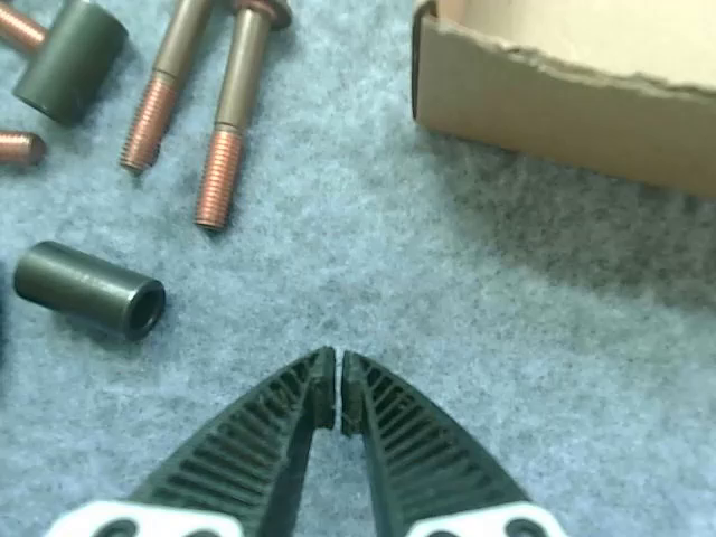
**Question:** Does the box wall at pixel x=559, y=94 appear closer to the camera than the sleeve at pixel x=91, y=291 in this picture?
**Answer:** yes

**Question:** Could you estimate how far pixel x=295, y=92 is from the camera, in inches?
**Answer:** 5.9

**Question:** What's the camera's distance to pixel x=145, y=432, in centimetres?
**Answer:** 13.9

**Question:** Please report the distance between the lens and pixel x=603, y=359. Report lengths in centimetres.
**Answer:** 13.3

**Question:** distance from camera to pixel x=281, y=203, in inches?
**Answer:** 5.7

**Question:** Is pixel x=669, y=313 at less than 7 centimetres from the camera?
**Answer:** no

